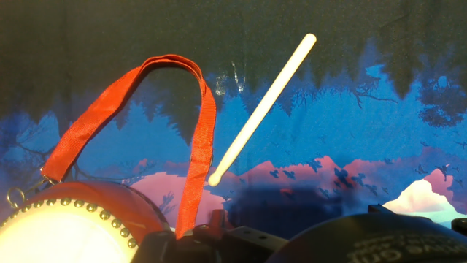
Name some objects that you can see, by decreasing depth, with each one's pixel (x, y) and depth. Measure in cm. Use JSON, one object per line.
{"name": "wooden drumstick", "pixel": [301, 52], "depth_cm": 41.8}
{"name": "red drum with strap", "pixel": [90, 221], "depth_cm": 31.6}

